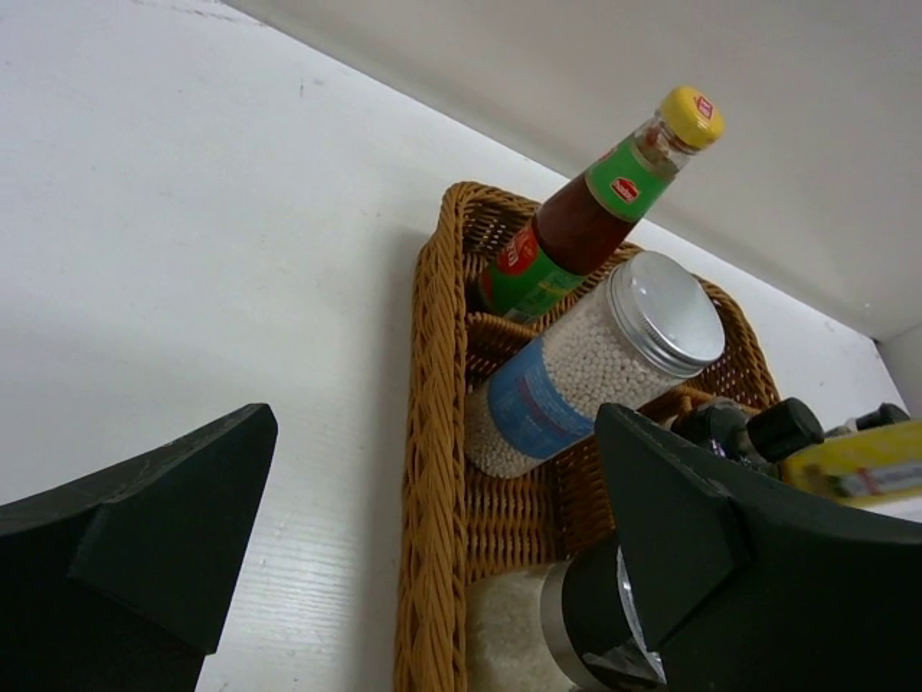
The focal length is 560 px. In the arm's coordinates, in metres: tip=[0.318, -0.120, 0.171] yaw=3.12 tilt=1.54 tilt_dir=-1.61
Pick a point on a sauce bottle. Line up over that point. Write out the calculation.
Sauce bottle: at (574, 231)
Spot straight below the gripper: (274, 572)
Offset right in the picture ≈ 0.106 m
Offset up in the picture ≈ 0.173 m
Picture right, in the arm's axes = (cos(yaw), sin(yaw)) = (cos(3.12), sin(3.12)) = (-1.000, 0.022)
Picture up, in the arm's axes = (-sin(yaw), cos(yaw)) = (-0.022, -1.000)
Move = offset right × picture right + offset up × picture up = 0.106 × (-1.000, 0.022) + 0.173 × (-0.022, -1.000) = (-0.110, -0.171) m
New position = tip + move = (0.318, -0.120) + (-0.110, -0.171) = (0.208, -0.291) m
Distance to move = √((-0.110)² + (-0.171)²) = 0.203 m
Already lined up (within 0.02 m)? 0.203 ≥ 0.02, so no
